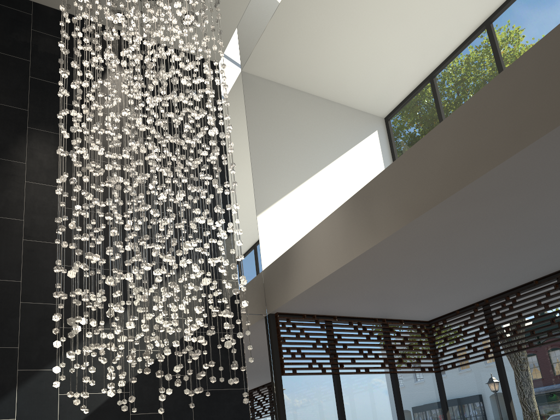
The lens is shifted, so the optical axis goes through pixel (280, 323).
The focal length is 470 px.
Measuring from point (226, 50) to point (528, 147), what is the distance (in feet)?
13.7

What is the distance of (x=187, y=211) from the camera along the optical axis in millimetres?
4824

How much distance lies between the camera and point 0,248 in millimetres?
3866

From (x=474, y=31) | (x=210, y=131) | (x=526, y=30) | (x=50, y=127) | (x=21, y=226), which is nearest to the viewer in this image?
(x=210, y=131)

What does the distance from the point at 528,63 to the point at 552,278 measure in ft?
8.76

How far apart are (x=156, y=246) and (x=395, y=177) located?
69.2 inches

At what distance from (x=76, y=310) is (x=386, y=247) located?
2620 millimetres

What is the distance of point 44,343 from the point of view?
382 cm

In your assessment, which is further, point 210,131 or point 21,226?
point 21,226

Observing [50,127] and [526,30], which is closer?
[50,127]

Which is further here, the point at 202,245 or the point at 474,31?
the point at 474,31

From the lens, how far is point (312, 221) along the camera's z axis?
5.63 metres

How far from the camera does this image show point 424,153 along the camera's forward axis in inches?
122

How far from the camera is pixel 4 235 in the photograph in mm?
3908

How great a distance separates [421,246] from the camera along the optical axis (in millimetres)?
3622

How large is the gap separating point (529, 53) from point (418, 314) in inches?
133

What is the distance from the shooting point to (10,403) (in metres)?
3.59

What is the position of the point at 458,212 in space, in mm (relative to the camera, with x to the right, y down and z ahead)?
(1180, -734, 3125)

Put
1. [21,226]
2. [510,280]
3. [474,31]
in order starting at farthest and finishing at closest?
[474,31] → [510,280] → [21,226]

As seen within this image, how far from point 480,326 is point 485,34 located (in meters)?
3.39

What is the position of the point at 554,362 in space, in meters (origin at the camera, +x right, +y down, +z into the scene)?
(2.69, 0.38, 4.63)

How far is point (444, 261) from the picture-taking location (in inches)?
157

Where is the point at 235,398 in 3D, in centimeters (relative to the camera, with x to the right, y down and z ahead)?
(-42, 72, 450)
